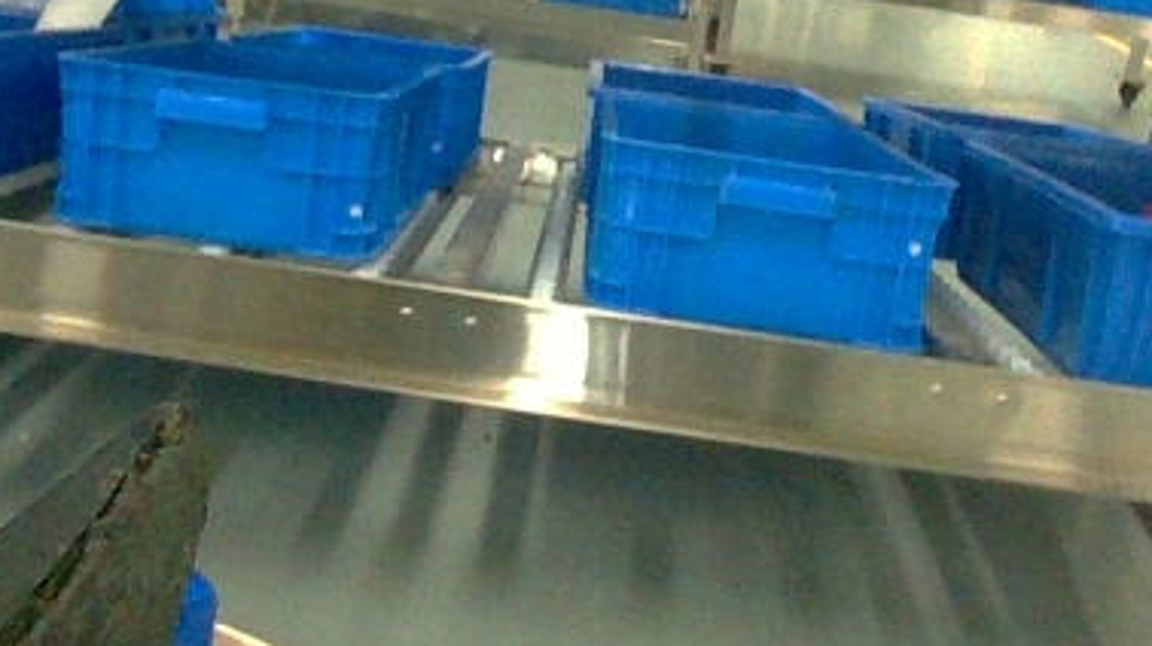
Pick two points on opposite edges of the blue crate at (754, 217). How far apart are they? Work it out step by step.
Actual size ≈ 29.3 cm
Edges: (595, 193), (933, 244)
Size in the image = √((933 - 595)² + (244 - 193)²) = 342 px
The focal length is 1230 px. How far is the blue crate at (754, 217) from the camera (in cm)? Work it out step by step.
Distance from the camera = focal length × actual size / size in the image = 1230 × 29.3 / 342 = 105.4 cm
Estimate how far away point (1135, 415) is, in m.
1.004
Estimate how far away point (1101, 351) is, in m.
1.058
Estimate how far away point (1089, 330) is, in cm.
106.2
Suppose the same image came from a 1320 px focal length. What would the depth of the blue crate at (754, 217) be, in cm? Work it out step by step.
Distance from the camera = focal length × actual size / size in the image = 1320 × 29.3 / 342 = 113.1 cm
